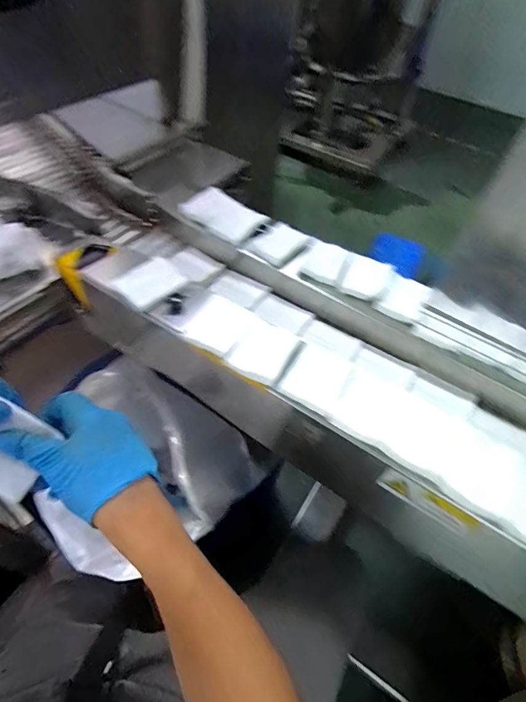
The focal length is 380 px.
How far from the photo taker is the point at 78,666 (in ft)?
1.635

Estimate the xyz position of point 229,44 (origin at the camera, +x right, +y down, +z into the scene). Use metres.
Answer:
(-0.086, -0.789, 0.979)

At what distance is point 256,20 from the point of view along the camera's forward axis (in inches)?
42.15

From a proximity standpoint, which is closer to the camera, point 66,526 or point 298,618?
point 66,526

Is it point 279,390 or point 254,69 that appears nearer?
point 279,390

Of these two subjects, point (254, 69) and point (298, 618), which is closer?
point (298, 618)

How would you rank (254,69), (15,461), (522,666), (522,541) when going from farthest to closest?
(254,69), (522,666), (522,541), (15,461)

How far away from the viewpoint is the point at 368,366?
0.574m

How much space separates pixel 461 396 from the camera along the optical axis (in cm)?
54.9

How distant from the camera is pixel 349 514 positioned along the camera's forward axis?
110.7cm

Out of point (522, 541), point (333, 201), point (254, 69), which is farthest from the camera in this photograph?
point (333, 201)

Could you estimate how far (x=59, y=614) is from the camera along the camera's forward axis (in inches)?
21.97

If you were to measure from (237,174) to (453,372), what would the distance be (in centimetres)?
67.9

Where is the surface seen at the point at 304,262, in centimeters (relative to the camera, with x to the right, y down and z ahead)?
(7.0, -15.0, 64.5)

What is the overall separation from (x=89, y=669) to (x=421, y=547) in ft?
1.599

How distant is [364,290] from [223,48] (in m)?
0.821

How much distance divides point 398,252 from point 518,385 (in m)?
0.538

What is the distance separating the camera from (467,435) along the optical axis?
461 mm

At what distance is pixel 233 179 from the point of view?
36.13 inches

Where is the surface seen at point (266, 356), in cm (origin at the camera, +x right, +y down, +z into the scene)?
(0.4, 0.7, 49.1)

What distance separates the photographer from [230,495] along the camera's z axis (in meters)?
0.843

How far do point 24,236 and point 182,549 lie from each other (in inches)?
22.55

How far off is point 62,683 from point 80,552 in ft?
0.483
